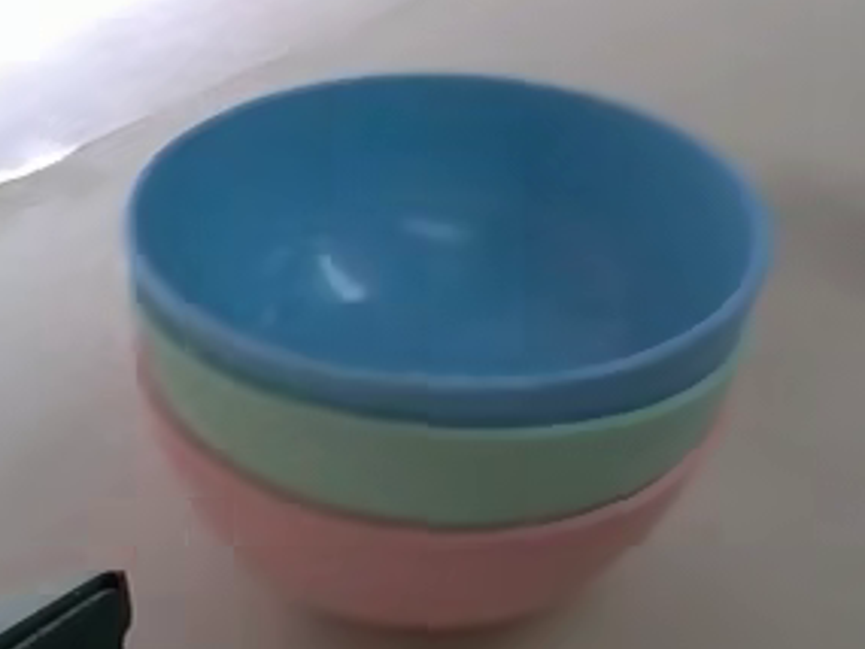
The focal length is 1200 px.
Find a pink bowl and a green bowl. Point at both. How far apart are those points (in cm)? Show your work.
Pink bowl: pixel (390, 574), depth ~ 22.2 cm
Green bowl: pixel (329, 459), depth ~ 20.6 cm
Gap in the image plane ~ 2.3 cm
Depth gap = 22.2 - 20.6 = 1.6 cm
Total distance = sqrt(gap in the image plane**2 + depth gap**2) = sqrt(2.3**2 + 1.6**2) = 2.8 cm
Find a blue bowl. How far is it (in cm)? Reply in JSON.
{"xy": [432, 247], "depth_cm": 29.6}
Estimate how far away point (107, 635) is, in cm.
9.8
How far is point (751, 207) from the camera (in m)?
0.239
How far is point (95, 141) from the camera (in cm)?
41.6
